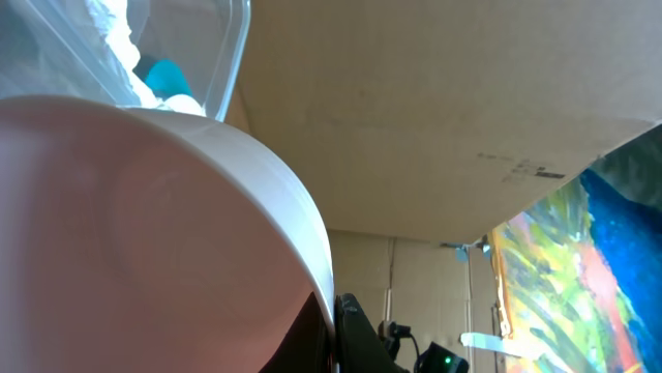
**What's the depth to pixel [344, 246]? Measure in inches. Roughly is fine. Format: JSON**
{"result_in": 51}

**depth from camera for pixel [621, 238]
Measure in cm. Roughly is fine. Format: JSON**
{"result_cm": 146}

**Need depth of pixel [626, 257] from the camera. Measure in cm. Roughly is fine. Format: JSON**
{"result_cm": 143}

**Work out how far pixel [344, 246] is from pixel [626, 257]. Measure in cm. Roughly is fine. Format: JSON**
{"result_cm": 123}

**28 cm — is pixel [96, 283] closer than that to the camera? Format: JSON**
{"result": true}

